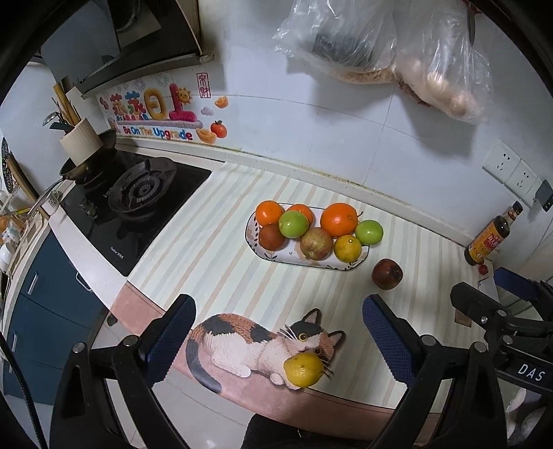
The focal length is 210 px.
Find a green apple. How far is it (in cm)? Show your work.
Position in the image: (369, 231)
Endpoints: (369, 219), (369, 245)
Apparent span = 245 − 219 = 26 px
Physical span ≈ 5.3 cm
Distance = focal length × physical span ÷ apparent span = 210 × 5.3 ÷ 26 = 42.8 cm
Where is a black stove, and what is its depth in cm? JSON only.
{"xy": [121, 206], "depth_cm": 50.9}
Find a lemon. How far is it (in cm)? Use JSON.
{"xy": [304, 368], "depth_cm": 28.1}
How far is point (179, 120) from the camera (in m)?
0.589
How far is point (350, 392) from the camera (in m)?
0.295
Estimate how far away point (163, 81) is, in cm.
46.6
